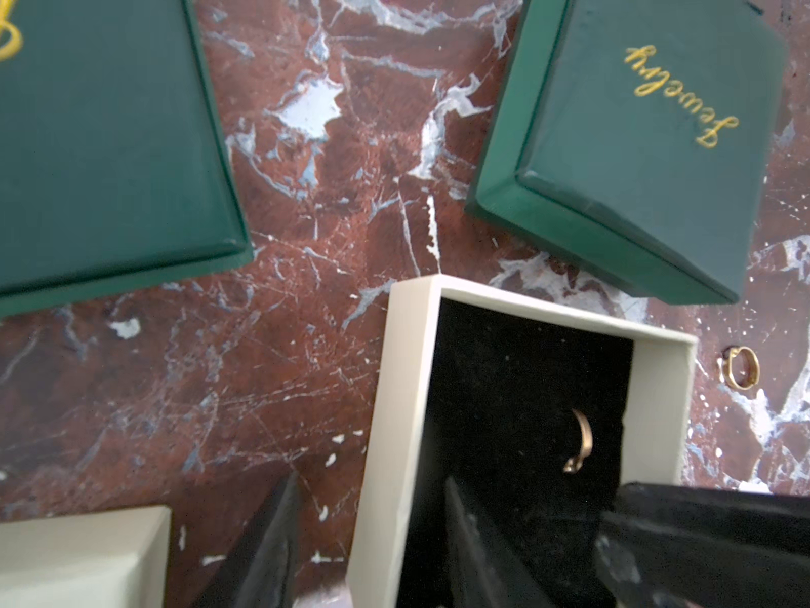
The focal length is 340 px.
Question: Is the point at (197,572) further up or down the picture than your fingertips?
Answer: down

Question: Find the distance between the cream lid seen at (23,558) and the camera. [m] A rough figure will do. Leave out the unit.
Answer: 0.07

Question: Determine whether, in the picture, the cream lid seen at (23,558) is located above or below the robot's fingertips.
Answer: below

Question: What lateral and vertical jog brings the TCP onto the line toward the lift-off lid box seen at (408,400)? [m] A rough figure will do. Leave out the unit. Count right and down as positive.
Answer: (0.01, -0.03)

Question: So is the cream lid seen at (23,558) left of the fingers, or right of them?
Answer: left

